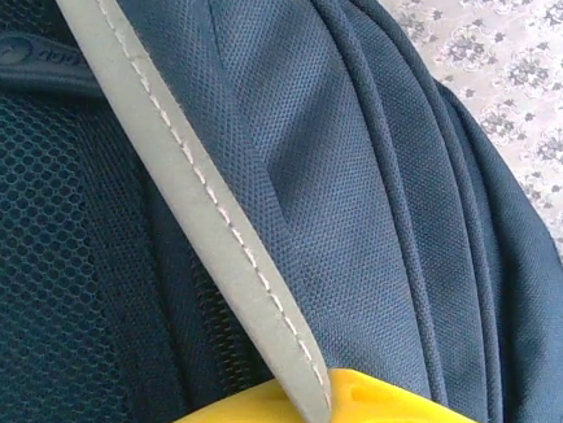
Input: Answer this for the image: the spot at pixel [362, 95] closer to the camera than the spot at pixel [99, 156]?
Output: no
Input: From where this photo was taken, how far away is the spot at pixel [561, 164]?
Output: 66.0 cm
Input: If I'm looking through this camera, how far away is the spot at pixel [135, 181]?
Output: 9.2 cm
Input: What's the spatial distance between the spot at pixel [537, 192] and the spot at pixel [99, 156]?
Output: 72.4 cm
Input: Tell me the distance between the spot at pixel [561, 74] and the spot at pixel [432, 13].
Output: 18.0 cm
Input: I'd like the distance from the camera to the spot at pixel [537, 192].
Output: 69.9 cm
